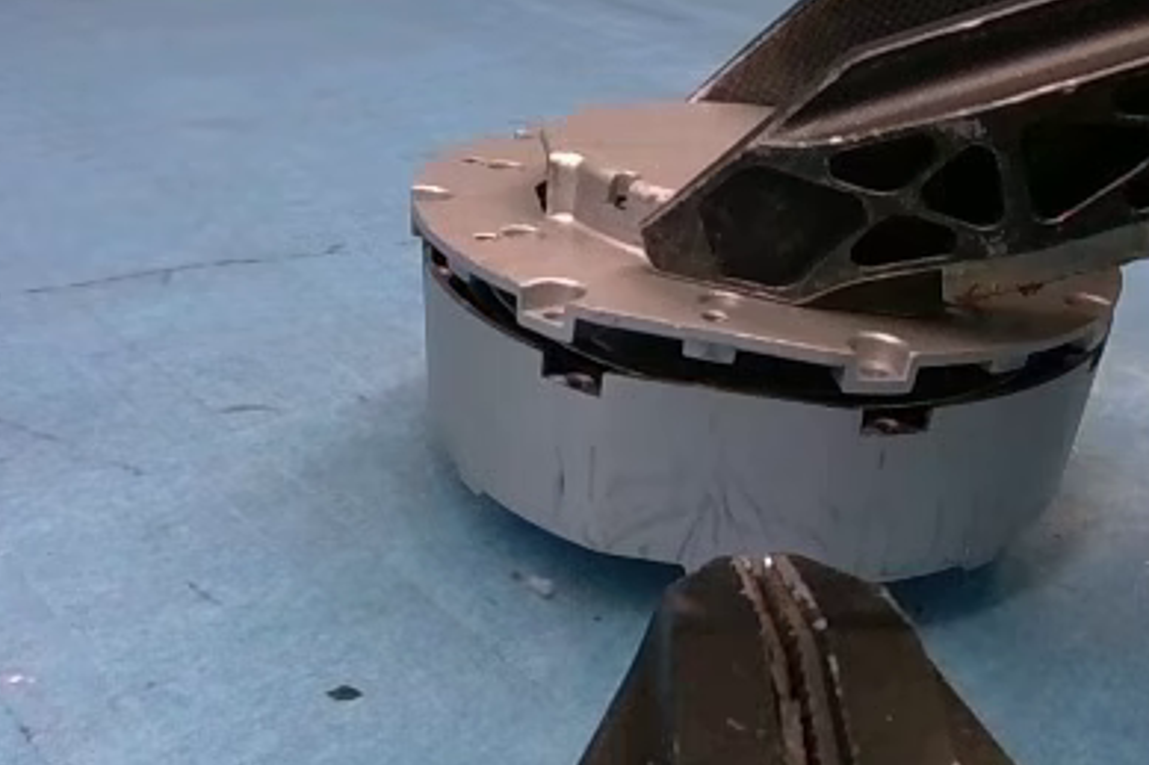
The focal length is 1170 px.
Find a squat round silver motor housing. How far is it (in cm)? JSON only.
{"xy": [657, 417], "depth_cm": 13.2}
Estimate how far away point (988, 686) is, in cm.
14.0
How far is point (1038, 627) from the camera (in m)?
0.15
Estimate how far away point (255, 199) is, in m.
0.25
